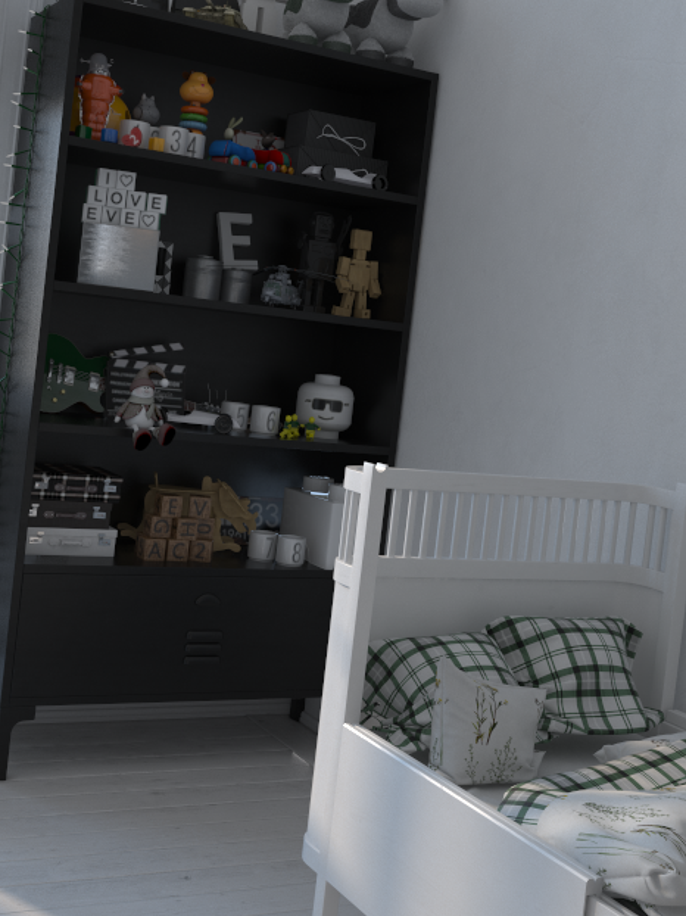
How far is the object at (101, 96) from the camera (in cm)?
286.3
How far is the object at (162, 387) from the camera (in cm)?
314.1
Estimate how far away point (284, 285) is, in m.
3.100
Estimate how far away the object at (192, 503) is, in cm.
318.5
